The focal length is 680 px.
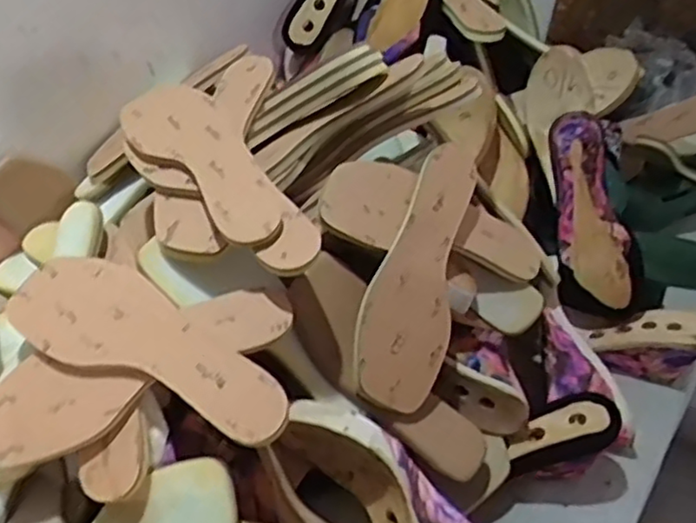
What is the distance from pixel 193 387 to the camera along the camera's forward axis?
1.655ft

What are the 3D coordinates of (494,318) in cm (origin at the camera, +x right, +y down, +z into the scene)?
(14.2, 5.5, 65.9)

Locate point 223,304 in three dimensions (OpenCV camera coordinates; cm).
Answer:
(-10.0, 3.5, 54.7)

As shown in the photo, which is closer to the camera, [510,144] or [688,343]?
[688,343]

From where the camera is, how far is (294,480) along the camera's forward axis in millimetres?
613

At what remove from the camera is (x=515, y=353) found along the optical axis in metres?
0.832

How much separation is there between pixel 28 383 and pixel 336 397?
0.813 ft

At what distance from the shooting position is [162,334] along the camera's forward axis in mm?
524

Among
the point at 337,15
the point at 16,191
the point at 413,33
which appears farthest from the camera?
the point at 337,15

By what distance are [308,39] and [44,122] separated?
0.367 meters

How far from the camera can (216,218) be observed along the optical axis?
53.5cm

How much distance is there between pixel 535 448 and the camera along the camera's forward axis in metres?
0.648

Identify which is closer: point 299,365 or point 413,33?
point 299,365

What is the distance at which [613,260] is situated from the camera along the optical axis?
75.4 cm

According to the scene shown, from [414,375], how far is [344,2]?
61.8 cm

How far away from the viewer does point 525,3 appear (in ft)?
3.024

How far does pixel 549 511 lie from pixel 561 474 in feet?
0.129

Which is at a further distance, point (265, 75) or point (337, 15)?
point (337, 15)

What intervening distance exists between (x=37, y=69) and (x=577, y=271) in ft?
2.032

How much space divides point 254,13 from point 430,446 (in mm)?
644

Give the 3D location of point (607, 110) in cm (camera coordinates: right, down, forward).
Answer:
(32.4, -18.8, 84.9)

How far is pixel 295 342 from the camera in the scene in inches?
23.24

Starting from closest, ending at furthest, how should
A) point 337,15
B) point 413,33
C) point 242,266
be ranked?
point 242,266
point 413,33
point 337,15
